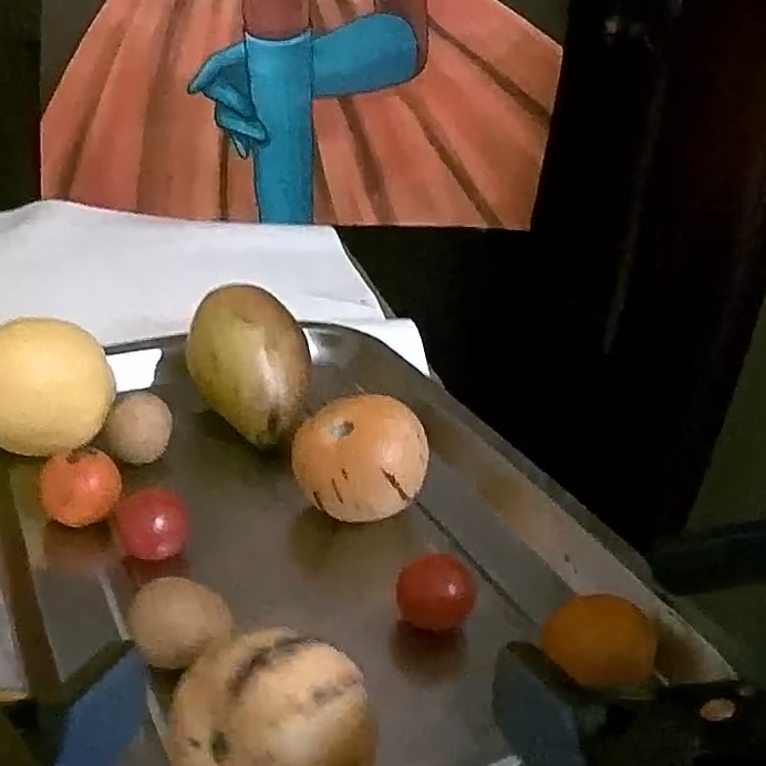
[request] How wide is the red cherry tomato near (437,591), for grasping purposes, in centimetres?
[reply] 2.4 cm
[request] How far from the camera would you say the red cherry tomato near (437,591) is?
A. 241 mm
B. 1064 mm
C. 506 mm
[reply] A.
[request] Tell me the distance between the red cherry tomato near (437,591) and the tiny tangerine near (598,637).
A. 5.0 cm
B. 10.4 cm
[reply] A.
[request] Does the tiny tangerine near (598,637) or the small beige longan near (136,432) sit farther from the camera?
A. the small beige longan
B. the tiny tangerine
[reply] A.
